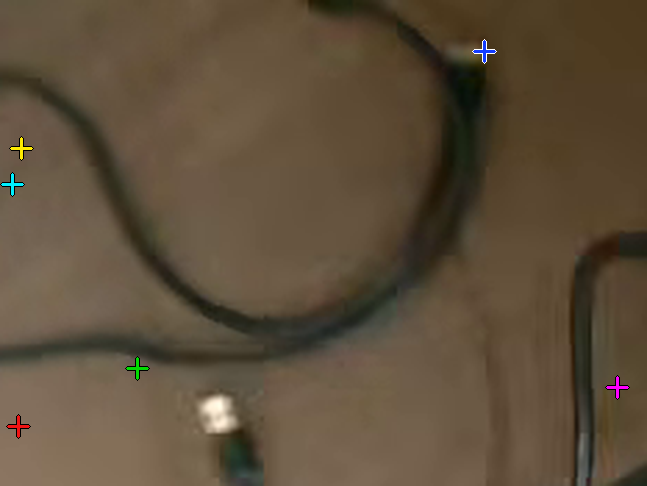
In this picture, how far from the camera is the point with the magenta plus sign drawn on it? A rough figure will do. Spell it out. twelve inches
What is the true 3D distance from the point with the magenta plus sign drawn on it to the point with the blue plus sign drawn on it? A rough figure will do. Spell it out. five inches
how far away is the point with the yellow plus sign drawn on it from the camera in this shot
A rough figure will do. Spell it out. sixteen inches
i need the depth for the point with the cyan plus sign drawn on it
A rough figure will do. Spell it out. fifteen inches
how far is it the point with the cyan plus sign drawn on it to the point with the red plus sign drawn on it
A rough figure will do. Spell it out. four inches
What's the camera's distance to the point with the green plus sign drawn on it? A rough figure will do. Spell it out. fourteen inches
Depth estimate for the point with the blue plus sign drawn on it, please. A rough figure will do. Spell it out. fourteen inches
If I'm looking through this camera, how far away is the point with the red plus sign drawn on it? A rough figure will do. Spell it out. fourteen inches
